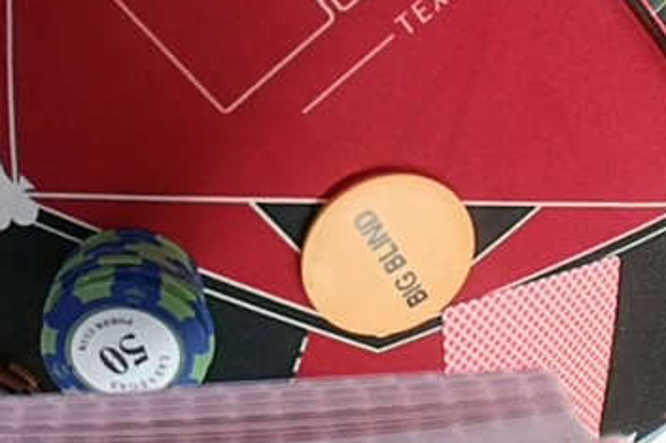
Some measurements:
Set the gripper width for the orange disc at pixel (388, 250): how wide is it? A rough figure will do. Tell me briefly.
roughly 0.05 m
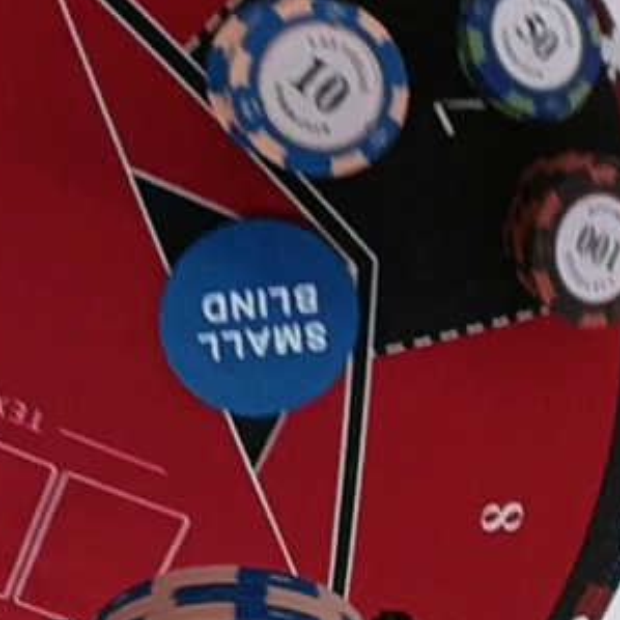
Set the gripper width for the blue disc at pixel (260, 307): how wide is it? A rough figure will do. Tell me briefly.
roughly 0.05 m
